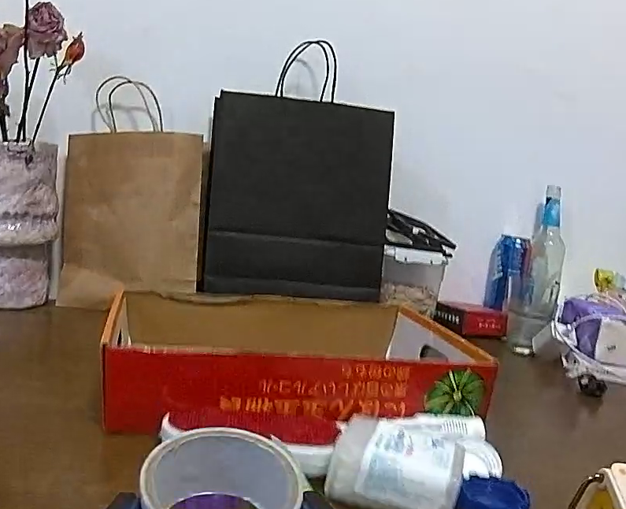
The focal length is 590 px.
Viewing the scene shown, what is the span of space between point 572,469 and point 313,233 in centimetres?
49.0

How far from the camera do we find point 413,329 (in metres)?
0.654

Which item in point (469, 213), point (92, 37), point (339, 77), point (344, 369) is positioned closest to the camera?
point (344, 369)

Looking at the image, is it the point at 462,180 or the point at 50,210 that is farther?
the point at 462,180

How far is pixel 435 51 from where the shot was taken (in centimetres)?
95.0

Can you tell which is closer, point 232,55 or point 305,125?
point 305,125

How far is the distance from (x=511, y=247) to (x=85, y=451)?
2.605ft

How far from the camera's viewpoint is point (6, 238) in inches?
28.82

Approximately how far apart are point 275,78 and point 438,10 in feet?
1.034

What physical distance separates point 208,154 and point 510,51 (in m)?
0.570

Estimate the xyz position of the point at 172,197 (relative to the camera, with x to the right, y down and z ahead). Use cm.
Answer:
(-19.8, -8.5, 82.8)

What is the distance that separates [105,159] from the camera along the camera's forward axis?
2.705 feet

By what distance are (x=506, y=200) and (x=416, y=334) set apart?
18.47 inches

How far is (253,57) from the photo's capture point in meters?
0.892

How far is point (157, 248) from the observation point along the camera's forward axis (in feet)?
2.696

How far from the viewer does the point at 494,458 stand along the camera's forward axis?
408mm

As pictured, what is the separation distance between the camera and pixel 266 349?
66.7cm

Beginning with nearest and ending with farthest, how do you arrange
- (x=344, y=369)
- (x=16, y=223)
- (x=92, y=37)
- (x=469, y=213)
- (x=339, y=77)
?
1. (x=344, y=369)
2. (x=16, y=223)
3. (x=92, y=37)
4. (x=339, y=77)
5. (x=469, y=213)

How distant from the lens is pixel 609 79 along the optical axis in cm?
102.5

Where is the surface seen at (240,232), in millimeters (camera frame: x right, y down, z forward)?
(-100, -32, 814)

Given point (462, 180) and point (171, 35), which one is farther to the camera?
point (462, 180)

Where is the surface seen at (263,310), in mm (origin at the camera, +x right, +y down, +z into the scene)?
(-56, 64, 663)

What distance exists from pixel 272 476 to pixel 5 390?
41.7cm
